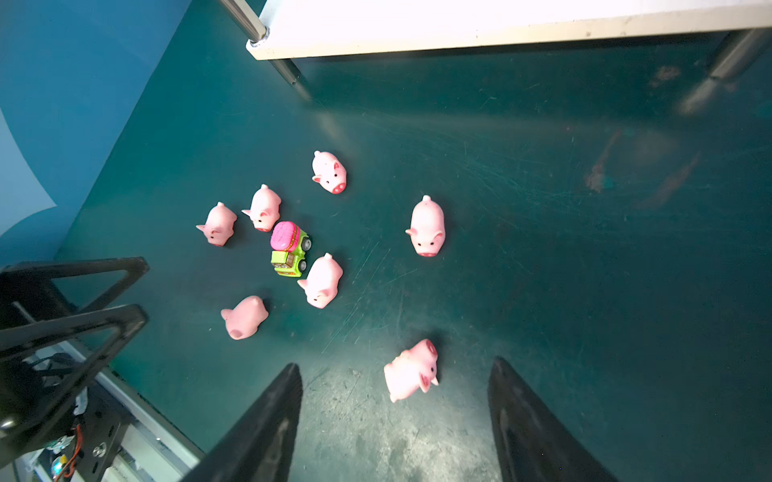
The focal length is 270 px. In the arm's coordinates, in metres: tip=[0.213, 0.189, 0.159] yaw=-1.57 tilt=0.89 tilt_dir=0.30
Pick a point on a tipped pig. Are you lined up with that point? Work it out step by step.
Tipped pig: at (411, 372)
Going straight down, the gripper lands at: (446, 350)
Gap right in the image ≈ -0.024 m
Gap up in the image ≈ -0.013 m
Image right, in the arm's axes = (cos(yaw), sin(yaw)) = (cos(-1.57), sin(-1.57)) = (0.001, -1.000)
Image up, in the arm's axes = (-sin(yaw), cos(yaw)) = (1.000, 0.001)
Move = gap right * image right + gap up * image up = -0.024 * (0.001, -1.000) + (-0.013) * (1.000, 0.001) = (-0.013, 0.024) m
Goal = tip + move = (0.213, 0.189) + (-0.013, 0.024) = (0.200, 0.213) m
Length of the move = sqrt((-0.013)^2 + 0.024^2) = 0.027 m
Lined up (within 0.02 m)? 0.027 >= 0.02, so no
